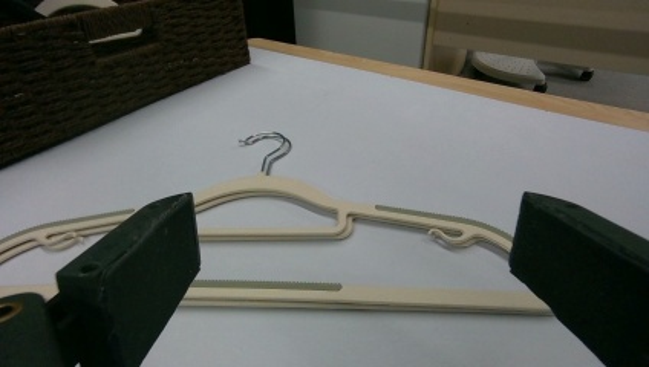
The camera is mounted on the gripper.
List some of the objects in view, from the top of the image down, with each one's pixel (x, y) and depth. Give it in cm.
- brown wicker basket: [61, 78], 35.9 cm
- beige clothes hanger: [456, 231], 24.5 cm

